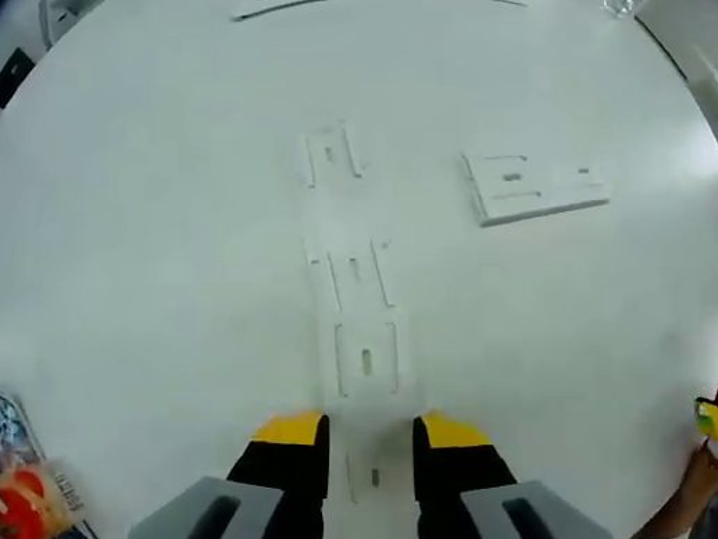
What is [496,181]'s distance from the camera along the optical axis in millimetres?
162

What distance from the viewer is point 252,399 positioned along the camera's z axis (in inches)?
5.75

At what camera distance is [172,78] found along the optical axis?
0.187m

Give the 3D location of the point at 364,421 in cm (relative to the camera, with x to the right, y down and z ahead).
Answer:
(0.3, 8.1, 14.3)

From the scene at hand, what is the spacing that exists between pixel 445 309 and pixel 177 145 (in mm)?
214

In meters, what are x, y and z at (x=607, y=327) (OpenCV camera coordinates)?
(0.171, 0.038, 0.146)

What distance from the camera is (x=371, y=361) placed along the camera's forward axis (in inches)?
5.82

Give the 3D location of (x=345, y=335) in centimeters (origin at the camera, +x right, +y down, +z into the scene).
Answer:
(-0.7, 3.4, 15.0)

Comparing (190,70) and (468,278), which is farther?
(190,70)

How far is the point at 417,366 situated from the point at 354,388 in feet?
0.115

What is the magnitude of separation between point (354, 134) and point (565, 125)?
0.168 metres

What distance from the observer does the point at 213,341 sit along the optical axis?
0.497ft

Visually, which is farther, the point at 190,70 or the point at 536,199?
the point at 190,70

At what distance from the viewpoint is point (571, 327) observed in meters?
0.147

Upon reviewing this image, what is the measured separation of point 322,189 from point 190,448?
0.183 metres

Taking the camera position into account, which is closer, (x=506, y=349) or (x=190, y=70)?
(x=506, y=349)

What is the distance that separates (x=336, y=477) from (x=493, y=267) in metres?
0.150

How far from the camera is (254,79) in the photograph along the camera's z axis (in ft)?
0.590

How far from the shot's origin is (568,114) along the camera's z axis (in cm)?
17.2

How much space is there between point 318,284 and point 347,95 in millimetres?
127

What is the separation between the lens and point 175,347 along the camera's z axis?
0.496ft
